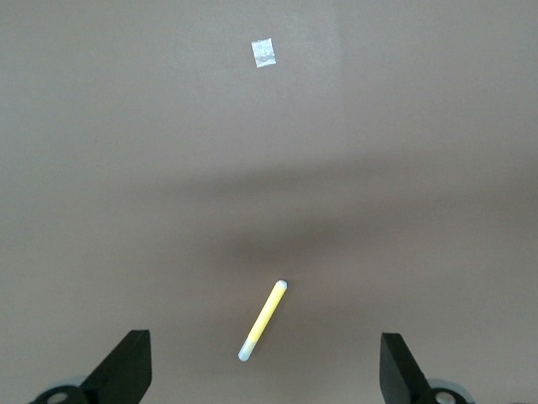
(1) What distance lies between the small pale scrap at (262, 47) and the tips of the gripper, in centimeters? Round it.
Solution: 38
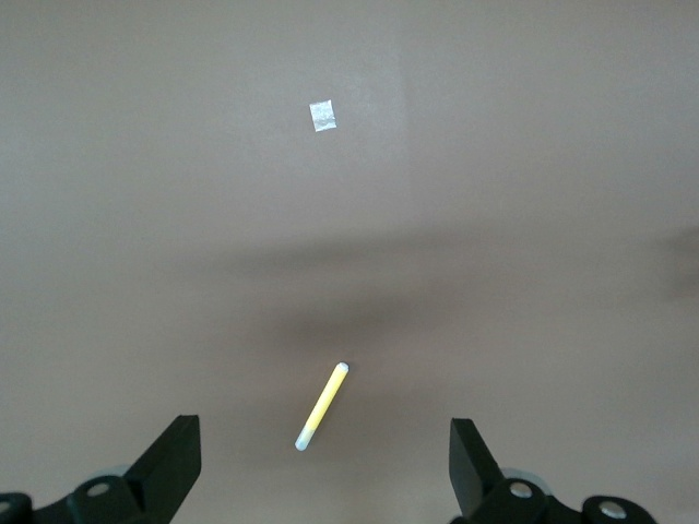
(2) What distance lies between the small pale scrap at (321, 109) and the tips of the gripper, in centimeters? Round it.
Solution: 38
